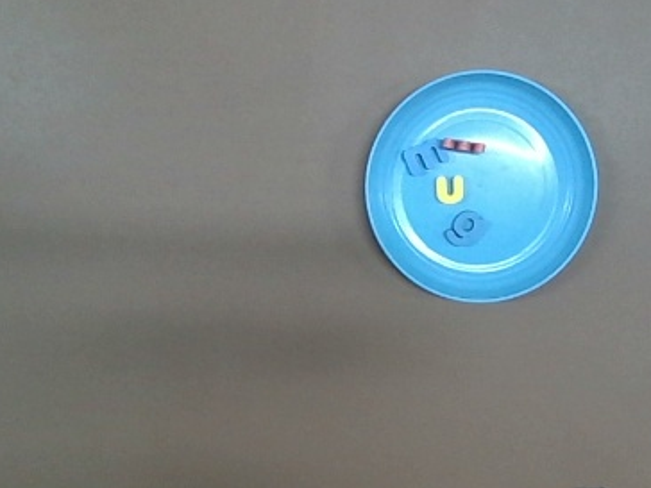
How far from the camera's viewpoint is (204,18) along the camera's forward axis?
0.62m

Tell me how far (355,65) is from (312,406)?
12.26 inches

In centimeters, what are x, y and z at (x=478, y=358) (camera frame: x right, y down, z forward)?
(14.0, 10.5, 62.0)

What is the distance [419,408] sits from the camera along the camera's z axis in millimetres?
633

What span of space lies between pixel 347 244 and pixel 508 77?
0.658 ft

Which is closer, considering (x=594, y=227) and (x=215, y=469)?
(x=594, y=227)

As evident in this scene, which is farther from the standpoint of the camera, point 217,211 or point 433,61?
point 217,211

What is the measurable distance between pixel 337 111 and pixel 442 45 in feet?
0.35

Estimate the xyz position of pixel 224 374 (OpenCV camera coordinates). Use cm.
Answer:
(-9.1, 12.1, 65.6)

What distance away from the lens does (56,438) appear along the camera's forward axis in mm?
687

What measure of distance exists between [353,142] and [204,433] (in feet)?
1.00

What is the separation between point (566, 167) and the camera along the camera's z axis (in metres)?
0.58

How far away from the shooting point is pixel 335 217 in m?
0.62

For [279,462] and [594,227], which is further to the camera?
[279,462]

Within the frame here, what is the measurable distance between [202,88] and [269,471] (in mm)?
356

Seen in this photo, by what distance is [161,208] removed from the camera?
0.64 metres

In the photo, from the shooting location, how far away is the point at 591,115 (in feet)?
1.90

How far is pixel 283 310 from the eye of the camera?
2.099 feet

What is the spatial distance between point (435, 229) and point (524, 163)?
0.317 feet

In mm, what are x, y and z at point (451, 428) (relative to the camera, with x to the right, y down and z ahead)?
(117, 171, 631)

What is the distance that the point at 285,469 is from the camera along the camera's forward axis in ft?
2.16
